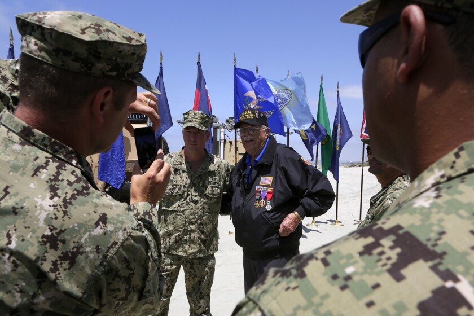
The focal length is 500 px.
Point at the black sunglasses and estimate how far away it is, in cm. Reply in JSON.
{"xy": [387, 26], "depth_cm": 70.1}
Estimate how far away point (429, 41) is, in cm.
65.9
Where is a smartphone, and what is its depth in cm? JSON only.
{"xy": [145, 146], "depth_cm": 123.4}
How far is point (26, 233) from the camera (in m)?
0.84
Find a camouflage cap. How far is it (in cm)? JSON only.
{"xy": [85, 44], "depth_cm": 91.8}
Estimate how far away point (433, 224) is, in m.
0.59
